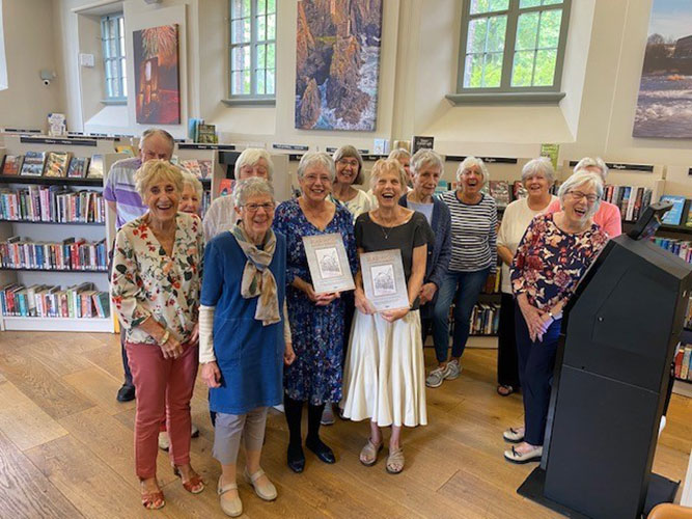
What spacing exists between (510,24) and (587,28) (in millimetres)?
1083

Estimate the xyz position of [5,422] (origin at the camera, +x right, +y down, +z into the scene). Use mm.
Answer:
(-1932, 928, 2719)

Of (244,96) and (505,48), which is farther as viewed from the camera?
(244,96)

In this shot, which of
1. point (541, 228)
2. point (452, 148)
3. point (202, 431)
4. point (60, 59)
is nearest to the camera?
point (541, 228)

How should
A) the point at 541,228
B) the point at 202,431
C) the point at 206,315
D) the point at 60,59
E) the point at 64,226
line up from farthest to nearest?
the point at 60,59 → the point at 64,226 → the point at 202,431 → the point at 541,228 → the point at 206,315

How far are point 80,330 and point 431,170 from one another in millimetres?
3189

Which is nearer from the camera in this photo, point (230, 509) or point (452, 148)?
point (230, 509)

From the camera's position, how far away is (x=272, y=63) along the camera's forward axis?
24.5 ft

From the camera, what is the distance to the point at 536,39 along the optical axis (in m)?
5.30

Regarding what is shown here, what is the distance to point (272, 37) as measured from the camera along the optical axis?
7395 mm

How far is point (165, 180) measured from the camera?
184cm

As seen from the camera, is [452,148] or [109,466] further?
[452,148]

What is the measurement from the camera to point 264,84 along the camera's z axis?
7.65 metres

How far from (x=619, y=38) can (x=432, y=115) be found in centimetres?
206

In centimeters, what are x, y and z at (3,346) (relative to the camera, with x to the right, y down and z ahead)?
(-267, 68, 374)

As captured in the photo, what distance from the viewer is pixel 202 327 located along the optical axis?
189 centimetres

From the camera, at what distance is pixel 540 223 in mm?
2324

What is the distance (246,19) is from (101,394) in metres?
6.59

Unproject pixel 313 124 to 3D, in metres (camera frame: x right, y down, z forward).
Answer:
(-0.42, -1.78, 6.31)

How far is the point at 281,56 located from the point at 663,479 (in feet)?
20.1

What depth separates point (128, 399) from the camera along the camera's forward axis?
298 cm

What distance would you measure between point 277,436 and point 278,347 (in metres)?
0.95

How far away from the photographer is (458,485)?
2352 millimetres
